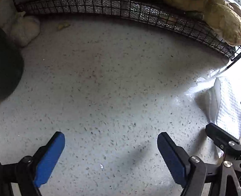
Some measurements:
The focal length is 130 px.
Tell me the distance between the camera and point <208, 154>. A rough figure will do.
12cm

What's the camera depth reading for point <105, 53>? A rough figure will do.
15cm

Tell me the distance between the camera and point <120, 146>. A rough figure will do.
12cm

How much larger is the depth of point <197, 46> than that of point <16, 80>? A rough figure will do.
4cm

I want to know how far point <191, 105> is from the camera. A rough figure will do.
14cm

Taking 27cm as the threshold, is point <119, 97> beyond it from the camera? Yes or no?
no

